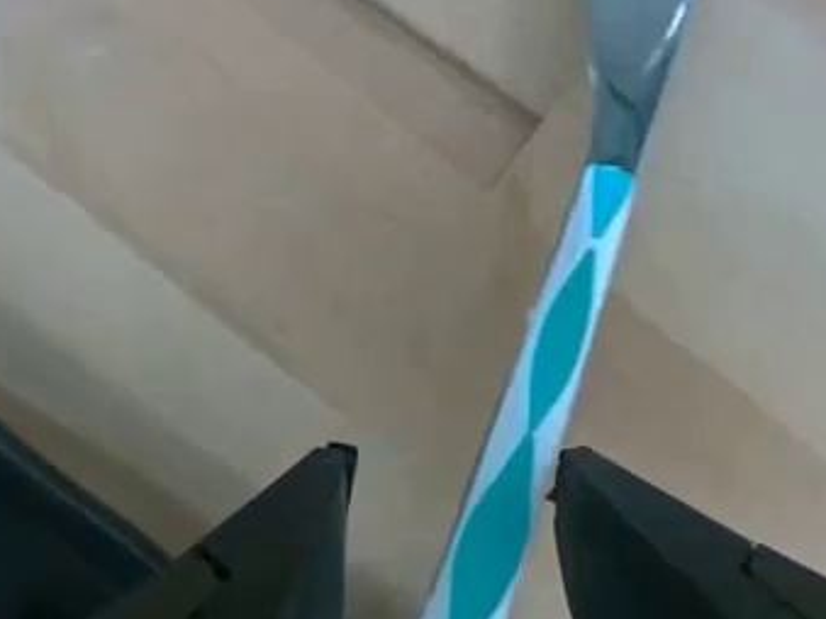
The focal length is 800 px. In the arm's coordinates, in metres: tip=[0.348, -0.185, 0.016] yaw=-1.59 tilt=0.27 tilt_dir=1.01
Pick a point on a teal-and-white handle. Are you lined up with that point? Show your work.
Teal-and-white handle: at (525, 447)
Spot straight below the gripper: (469, 490)
Error right in the image ≈ 0.008 m
Error up in the image ≈ 0.009 m
Image right, in the arm's axes = (cos(yaw), sin(yaw)) = (cos(-1.59), sin(-1.59)) = (-0.019, -1.000)
Image up, in the arm's axes = (-sin(yaw), cos(yaw)) = (1.000, -0.019)
Move = error right × image right + error up × image up = 0.008 × (-0.019, -1.000) + 0.009 × (1.000, -0.019) = (0.009, -0.008) m
Goal = tip + move = (0.348, -0.185) + (0.009, -0.008) = (0.357, -0.193) m
Length of the move = √(0.009² + (-0.008)²) = 0.012 m
Lined up (within 0.02 m)? 0.012 < 0.02, so yes
